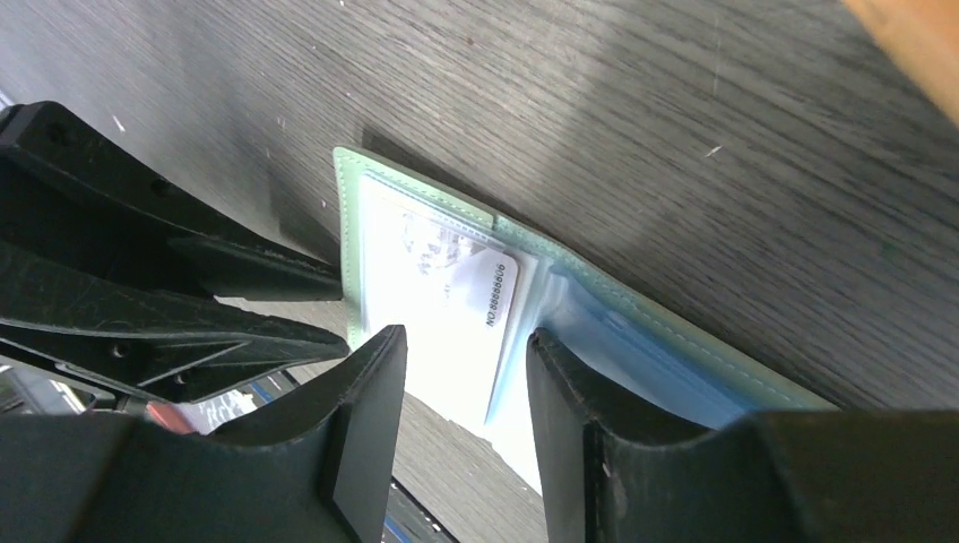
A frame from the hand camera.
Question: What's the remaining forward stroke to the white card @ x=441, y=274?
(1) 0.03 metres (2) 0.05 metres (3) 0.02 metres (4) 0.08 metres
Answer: (3)

